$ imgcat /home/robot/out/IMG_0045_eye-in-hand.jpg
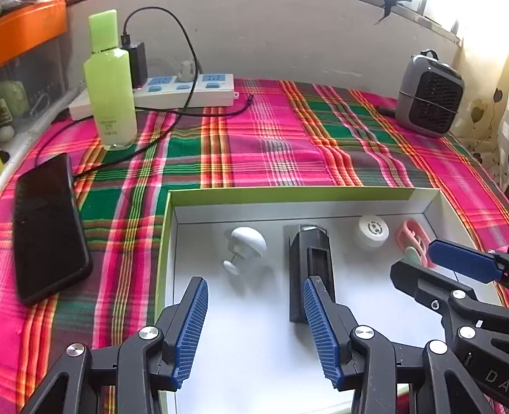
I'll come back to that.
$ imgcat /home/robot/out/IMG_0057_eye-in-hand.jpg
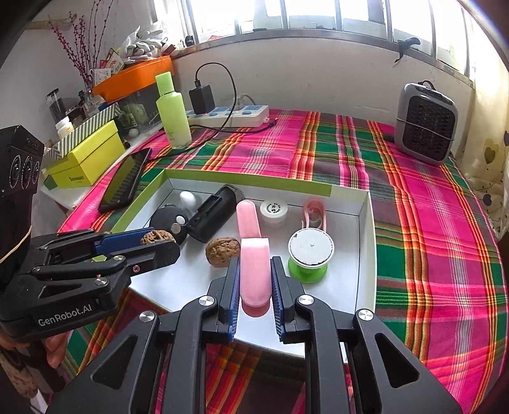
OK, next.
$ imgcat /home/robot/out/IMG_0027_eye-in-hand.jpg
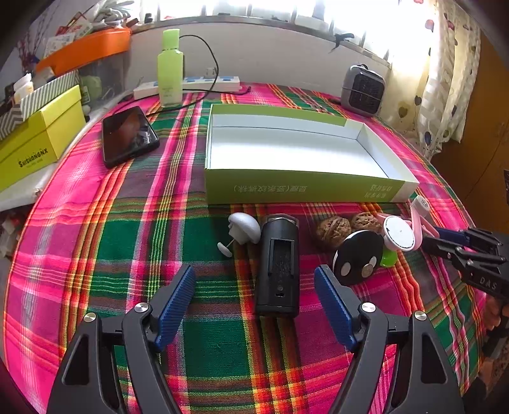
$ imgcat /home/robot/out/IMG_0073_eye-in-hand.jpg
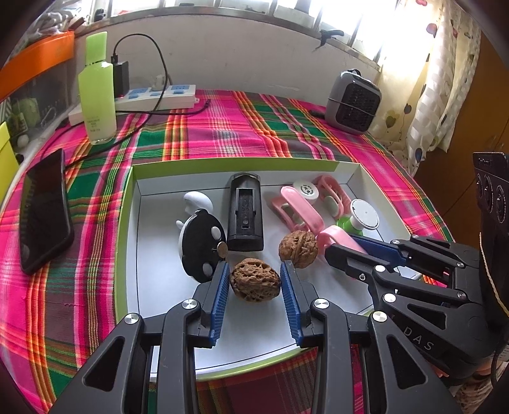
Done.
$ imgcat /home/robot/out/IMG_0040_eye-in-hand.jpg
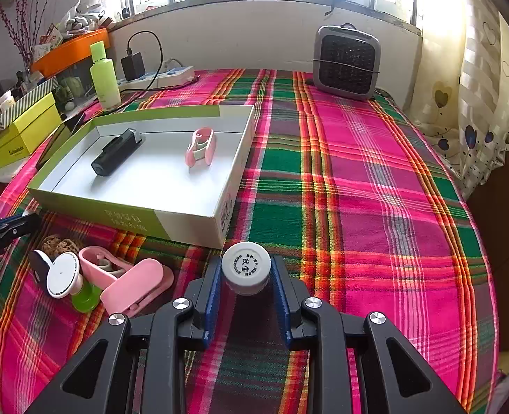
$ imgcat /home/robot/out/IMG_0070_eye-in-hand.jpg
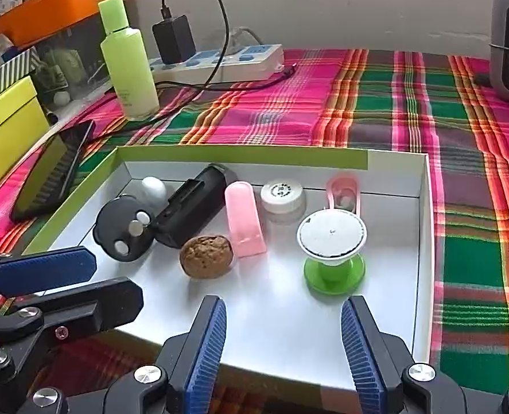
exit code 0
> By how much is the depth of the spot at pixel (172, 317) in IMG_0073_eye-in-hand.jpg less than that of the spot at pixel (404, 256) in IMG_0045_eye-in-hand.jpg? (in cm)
12.0 centimetres
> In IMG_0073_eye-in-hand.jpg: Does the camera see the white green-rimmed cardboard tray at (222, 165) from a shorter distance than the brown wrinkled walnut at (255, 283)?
no
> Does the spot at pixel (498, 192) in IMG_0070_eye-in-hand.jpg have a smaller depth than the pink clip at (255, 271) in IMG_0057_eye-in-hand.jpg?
no
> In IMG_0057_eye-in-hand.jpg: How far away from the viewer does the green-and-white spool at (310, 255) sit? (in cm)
13.1 centimetres
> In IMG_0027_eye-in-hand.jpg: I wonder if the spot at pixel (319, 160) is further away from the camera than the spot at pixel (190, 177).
yes
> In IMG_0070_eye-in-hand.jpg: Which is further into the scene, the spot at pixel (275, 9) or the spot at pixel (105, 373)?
the spot at pixel (275, 9)
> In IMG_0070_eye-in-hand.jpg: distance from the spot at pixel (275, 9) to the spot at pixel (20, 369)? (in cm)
61.3 centimetres
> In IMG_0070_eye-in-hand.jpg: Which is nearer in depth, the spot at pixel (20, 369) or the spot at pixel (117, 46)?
the spot at pixel (20, 369)
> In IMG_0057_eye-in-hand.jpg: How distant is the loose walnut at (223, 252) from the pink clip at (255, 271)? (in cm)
5.3 centimetres
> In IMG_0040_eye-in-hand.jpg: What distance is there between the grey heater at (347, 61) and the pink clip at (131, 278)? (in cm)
40.6 centimetres
